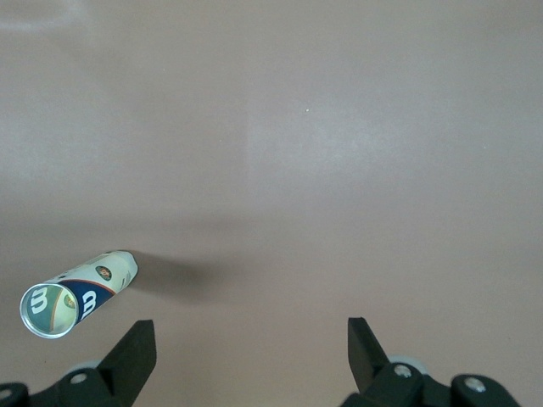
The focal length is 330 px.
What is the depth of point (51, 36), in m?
0.594
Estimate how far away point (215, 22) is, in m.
0.590
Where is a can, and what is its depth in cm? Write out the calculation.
Pixel: (59, 303)
Edge pixels: (23, 322), (136, 266)
Size in pixels = sqrt((136 - 23)**2 + (322 - 266)**2) = 126 px
Real size ~ 19.7 cm
Distance from the camera = focal length * real size / size in pixels = 330 * 19.7 / 126 = 51.6 cm
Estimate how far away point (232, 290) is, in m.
0.638
